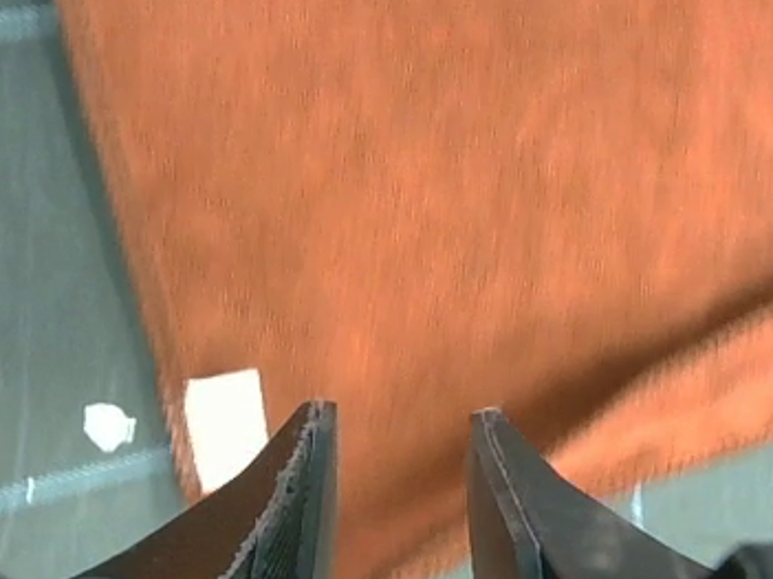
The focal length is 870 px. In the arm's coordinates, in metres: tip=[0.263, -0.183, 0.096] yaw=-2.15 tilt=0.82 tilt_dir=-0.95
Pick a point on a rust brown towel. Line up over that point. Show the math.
Rust brown towel: pixel (573, 111)
Where the gripper would land: (290, 357)
Error right in the image ≈ 0.082 m
Error up in the image ≈ 0.066 m
Image right, in the arm's axes = (cos(yaw), sin(yaw)) = (cos(-2.15), sin(-2.15)) = (-0.547, -0.837)
Image up, in the arm's axes = (-sin(yaw), cos(yaw)) = (0.837, -0.547)
Move = error right × image right + error up × image up = 0.082 × (-0.547, -0.837) + 0.066 × (0.837, -0.547) = (0.010, -0.105) m
Goal = tip + move = (0.263, -0.183) + (0.010, -0.105) = (0.273, -0.288) m
Length of the move = √(0.010² + (-0.105)²) = 0.105 m
Lined up before moving (within 0.02 m)? 0.105 ≥ 0.02, so no
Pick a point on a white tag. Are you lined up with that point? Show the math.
White tag: pixel (225, 414)
Where the gripper would land: (290, 357)
Error right in the image ≈ -0.018 m
Error up in the image ≈ -0.013 m
Image right, in the arm's axes = (cos(yaw), sin(yaw)) = (cos(-2.15), sin(-2.15)) = (-0.547, -0.837)
Image up, in the arm's axes = (-sin(yaw), cos(yaw)) = (0.837, -0.547)
Move = error right × image right + error up × image up = -0.018 × (-0.547, -0.837) + (-0.013) × (0.837, -0.547) = (-0.001, 0.022) m
Goal = tip + move = (0.263, -0.183) + (-0.001, 0.022) = (0.262, -0.161) m
Length of the move = √((-0.001)² + 0.022²) = 0.022 m
Lined up (within 0.02 m)? 0.022 ≥ 0.02, so no
